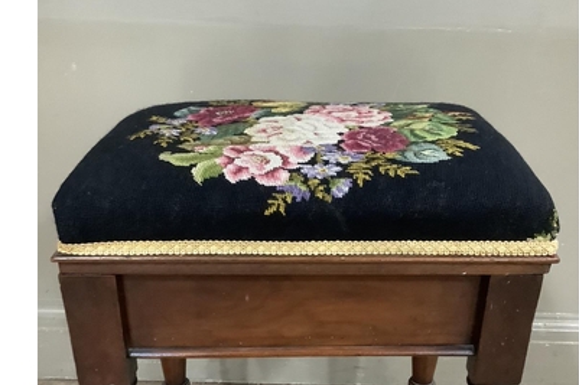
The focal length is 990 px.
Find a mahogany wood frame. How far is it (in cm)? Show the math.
Position in the image: (301, 328)
Opposite edges: (75, 358), (526, 349)
Span in pixels = sqrt((526 - 75)^2 + (358 - 349)^2) = 451 px
True span: about 44.4 cm
Depth = focal length * true span / span in pixels = 990 * 44.4 / 451 = 97.5 cm
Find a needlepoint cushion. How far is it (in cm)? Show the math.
Position in the image: (305, 182)
Opposite edges: (62, 186), (543, 186)
Span in pixels = 543 - 62 = 481 px
True span: about 44.8 cm
Depth = focal length * true span / span in pixels = 990 * 44.8 / 481 = 92.2 cm
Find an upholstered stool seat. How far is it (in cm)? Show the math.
Position in the image: (301, 268)
Opposite edges: (62, 277), (556, 260)
Span in pixels = sqrt((556 - 62)^2 + (277 - 260)^2) = 494 px
True span: about 47.8 cm
Depth = focal length * true span / span in pixels = 990 * 47.8 / 494 = 95.8 cm
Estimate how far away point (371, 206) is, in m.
0.909
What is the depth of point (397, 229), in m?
0.918
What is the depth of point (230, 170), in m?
0.936
